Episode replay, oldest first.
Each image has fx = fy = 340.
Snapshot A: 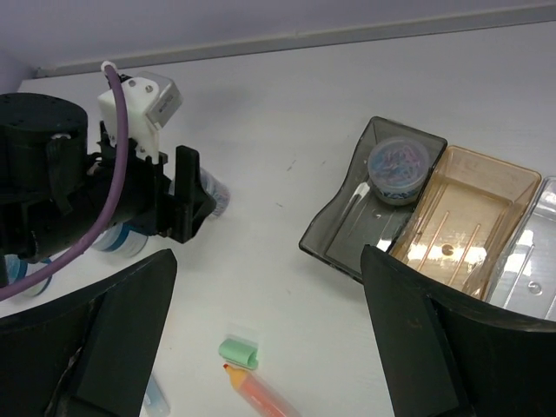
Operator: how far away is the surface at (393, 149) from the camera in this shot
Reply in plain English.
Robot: The z-distance from the camera to the surface at (393, 149) is 344 mm.
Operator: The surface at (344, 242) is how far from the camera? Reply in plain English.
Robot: The scene depth at the surface at (344, 242) is 388 mm.
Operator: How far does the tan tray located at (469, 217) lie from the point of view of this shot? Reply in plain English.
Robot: Along the camera's viewing axis, the tan tray located at (469, 217) is 353 mm out.
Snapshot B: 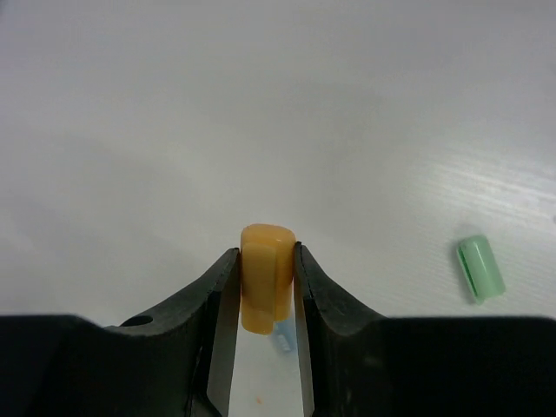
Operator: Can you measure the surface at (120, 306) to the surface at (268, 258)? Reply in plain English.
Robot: The actual distance between the surface at (120, 306) and the surface at (268, 258) is close to 259 mm.
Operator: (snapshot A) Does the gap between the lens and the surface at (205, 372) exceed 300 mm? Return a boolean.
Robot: True
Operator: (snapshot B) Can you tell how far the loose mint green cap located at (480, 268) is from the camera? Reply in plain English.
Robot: Seen from the camera, the loose mint green cap located at (480, 268) lies at a depth of 219 mm.
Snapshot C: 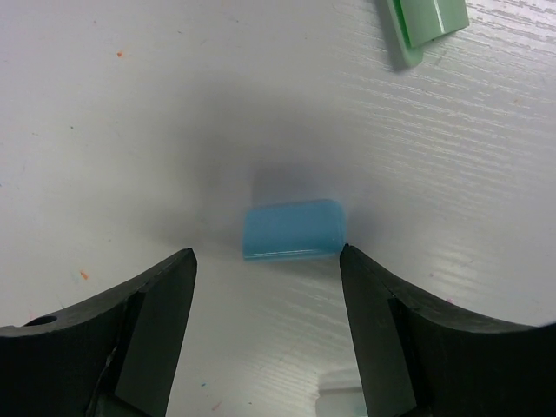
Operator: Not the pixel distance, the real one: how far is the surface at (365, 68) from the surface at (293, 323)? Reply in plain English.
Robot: The estimated distance from the surface at (293, 323) to the surface at (365, 68) is 117 mm.
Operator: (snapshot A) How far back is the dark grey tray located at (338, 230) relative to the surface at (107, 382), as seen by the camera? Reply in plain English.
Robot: The depth of the dark grey tray located at (338, 230) exceeds that of the surface at (107, 382) by 303 mm.
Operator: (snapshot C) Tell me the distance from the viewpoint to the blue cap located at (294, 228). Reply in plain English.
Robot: The blue cap located at (294, 228) appears at a camera distance of 140 mm.
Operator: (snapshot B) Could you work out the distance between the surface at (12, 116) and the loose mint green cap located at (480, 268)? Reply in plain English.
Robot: A string stretched from the surface at (12, 116) to the loose mint green cap located at (480, 268) would measure 514 mm.
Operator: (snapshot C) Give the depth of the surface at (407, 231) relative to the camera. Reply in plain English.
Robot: The distance between the lens and the surface at (407, 231) is 140 mm.
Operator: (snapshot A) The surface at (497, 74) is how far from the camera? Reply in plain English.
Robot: The scene depth at the surface at (497, 74) is 390 mm.
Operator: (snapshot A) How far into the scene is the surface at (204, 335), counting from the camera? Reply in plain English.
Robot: Relative to the camera, the surface at (204, 335) sits at a depth of 412 mm.
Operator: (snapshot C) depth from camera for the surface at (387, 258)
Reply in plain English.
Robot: As far as I can tell, the surface at (387, 258) is 145 mm from the camera.
